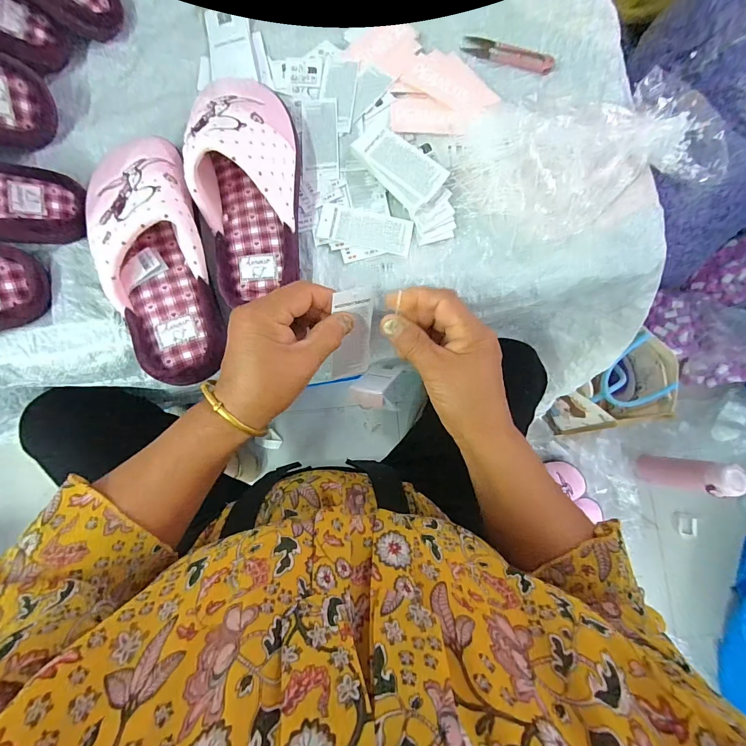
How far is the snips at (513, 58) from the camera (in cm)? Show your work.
Edge pixels: (461, 43), (554, 67)
Actual size across the line of sight ≈ 10.9 cm
Apparent size = √((554 - 461)² + (67 - 43)²) = 96 px
Focal length ≈ 370 px
Distance from the camera = focal length · actual size / apparent size = 370 · 10.9 / 96 = 42.0 cm
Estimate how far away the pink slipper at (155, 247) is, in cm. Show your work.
Edge pixels: (122, 146), (184, 385)
Actual size across the line of sight ≈ 22.4 cm
Apparent size = √((184 - 122)² + (385 - 146)²) = 247 px
Distance from the camera = focal length · actual size / apparent size = 370 · 22.4 / 247 = 33.6 cm
